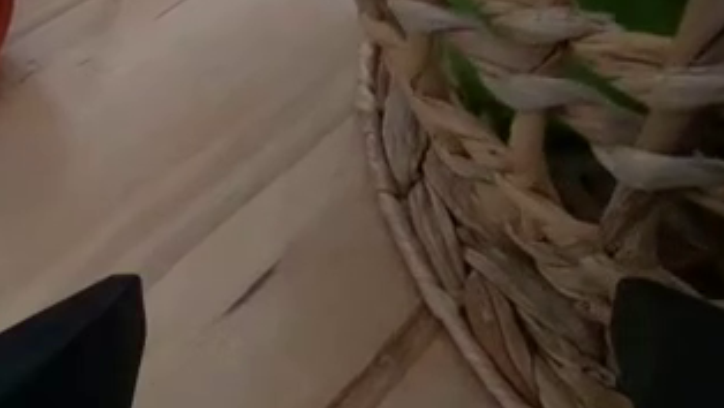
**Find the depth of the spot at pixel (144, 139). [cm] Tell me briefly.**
22.8 centimetres or so.

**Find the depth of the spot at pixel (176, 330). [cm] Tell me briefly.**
18.8 centimetres or so.

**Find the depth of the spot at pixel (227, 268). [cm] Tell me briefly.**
20.1 centimetres or so.

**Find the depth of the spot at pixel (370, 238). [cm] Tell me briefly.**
21.2 centimetres or so.

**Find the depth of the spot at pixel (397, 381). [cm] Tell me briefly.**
18.4 centimetres or so.

